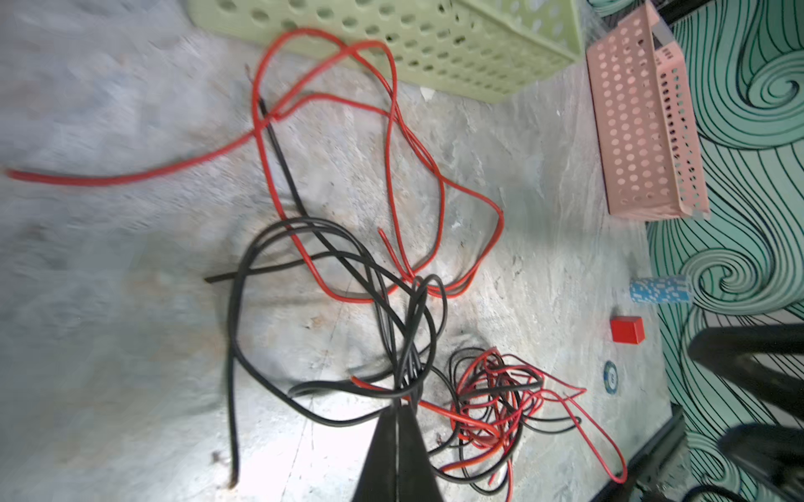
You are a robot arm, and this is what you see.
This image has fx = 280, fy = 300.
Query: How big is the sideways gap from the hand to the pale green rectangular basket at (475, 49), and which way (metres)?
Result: right by 0.056 m
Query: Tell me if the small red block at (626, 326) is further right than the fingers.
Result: yep
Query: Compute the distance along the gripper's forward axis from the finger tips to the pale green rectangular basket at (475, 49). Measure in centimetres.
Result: 17.4 cm
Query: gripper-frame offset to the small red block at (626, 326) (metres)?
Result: right by 0.321 m, then down by 0.171 m, then forward by 0.246 m
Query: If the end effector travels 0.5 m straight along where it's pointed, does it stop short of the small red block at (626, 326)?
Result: nope
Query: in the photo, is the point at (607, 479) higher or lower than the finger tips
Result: lower
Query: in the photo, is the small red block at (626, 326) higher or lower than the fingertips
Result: higher
